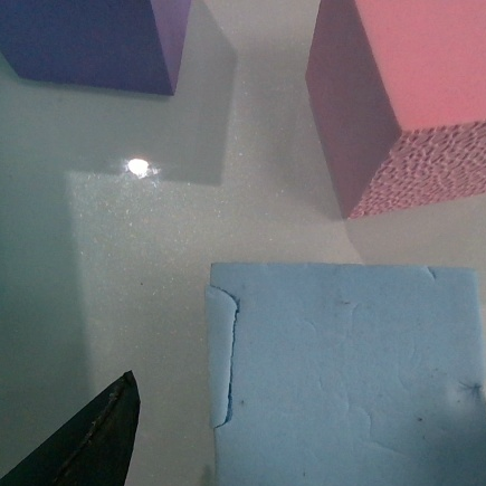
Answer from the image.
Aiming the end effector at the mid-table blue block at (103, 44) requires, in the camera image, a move up.
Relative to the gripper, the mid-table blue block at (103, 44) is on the left.
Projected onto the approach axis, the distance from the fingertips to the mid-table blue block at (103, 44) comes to 0.089 meters.
